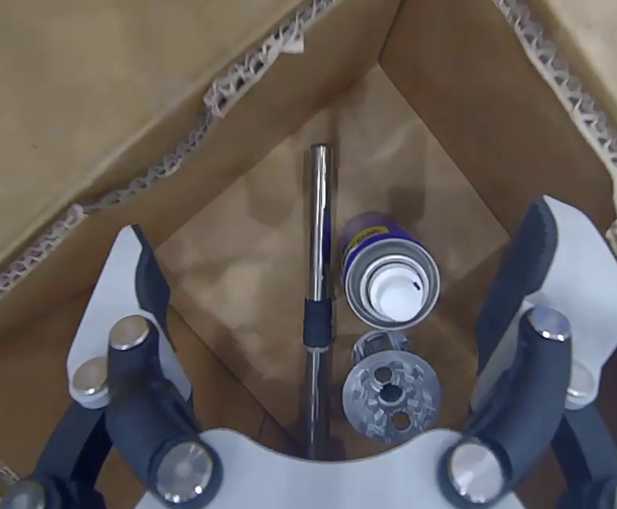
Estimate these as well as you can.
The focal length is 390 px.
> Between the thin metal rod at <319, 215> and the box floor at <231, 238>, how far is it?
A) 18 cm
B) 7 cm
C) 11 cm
B
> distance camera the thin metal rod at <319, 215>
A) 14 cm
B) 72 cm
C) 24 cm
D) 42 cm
C
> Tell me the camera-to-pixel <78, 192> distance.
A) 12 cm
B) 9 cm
A
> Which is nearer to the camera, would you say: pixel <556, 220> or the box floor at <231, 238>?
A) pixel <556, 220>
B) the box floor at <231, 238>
A
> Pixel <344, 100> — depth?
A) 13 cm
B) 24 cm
B
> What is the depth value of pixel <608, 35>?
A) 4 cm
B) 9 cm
B
